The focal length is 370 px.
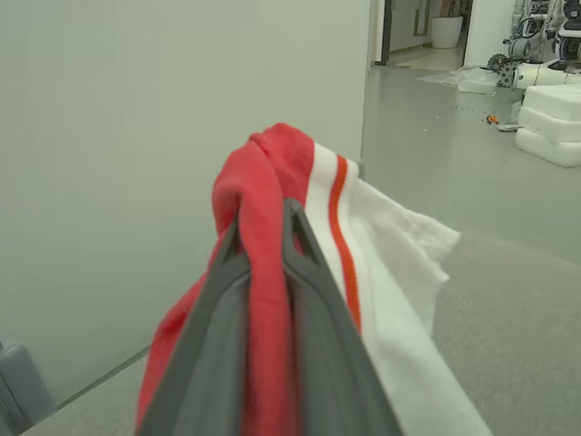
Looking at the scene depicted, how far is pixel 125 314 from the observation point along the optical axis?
664 mm

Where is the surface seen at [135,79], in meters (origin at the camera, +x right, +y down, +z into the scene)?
(-0.237, -0.213, 0.529)

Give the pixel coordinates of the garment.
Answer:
(394, 262)

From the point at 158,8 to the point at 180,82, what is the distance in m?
0.116

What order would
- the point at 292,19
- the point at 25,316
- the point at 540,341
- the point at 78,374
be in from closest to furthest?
the point at 540,341
the point at 25,316
the point at 78,374
the point at 292,19

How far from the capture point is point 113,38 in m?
0.484

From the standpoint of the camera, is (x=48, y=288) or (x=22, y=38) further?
(x=48, y=288)

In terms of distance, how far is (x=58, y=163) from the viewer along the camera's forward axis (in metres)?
0.488

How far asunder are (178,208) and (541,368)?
0.563m

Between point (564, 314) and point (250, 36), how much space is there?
0.629m

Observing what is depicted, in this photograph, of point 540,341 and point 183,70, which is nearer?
point 540,341

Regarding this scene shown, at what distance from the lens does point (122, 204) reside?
58.4 cm

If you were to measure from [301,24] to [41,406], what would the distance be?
0.867 meters

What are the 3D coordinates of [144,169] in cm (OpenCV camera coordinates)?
(-24.5, -8.1, 59.3)

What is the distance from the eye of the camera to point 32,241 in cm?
49.8

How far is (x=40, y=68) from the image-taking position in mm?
431

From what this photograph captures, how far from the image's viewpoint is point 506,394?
1.066 feet

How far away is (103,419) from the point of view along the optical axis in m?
0.295
